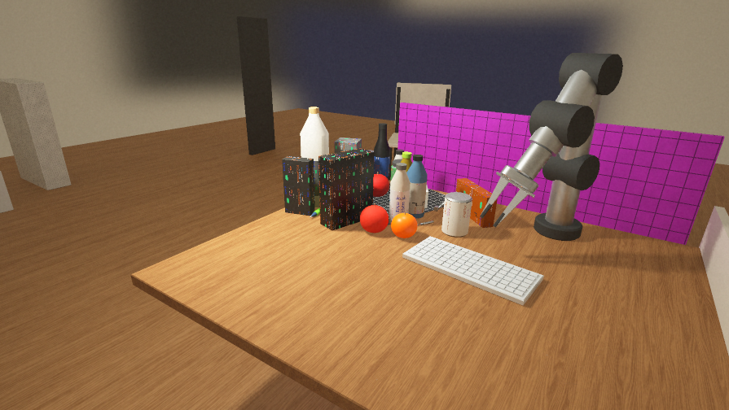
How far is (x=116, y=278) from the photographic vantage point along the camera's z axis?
201.8cm

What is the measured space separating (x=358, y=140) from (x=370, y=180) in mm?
223

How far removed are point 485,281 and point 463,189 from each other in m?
0.448

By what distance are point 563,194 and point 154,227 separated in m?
2.419

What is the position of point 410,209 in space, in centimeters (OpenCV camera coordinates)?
(13.9, 1.4, 122.0)

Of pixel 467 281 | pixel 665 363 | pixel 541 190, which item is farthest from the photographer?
pixel 541 190

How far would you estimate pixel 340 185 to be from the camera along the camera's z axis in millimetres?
1101

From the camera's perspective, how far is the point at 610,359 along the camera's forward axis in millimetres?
687

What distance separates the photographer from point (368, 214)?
3.578 feet

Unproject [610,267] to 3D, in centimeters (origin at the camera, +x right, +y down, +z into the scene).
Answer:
(60.2, 15.2, 97.7)

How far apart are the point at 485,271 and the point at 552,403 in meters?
0.349

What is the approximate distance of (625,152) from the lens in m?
1.379

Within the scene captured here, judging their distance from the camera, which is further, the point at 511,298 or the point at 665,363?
the point at 511,298

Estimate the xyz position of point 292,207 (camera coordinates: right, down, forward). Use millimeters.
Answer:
(-221, 6, 1234)

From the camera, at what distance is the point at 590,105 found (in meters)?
0.987

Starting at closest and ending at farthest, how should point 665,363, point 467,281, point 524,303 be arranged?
point 665,363 < point 524,303 < point 467,281

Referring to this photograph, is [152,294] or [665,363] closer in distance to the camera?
[665,363]

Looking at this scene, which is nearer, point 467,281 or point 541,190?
point 467,281

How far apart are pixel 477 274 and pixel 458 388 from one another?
12.96 inches

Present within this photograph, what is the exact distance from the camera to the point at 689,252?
41.58 inches

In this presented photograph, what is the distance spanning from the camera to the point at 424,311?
798 millimetres

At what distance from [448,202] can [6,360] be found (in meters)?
1.722

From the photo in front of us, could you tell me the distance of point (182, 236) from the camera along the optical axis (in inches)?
97.16
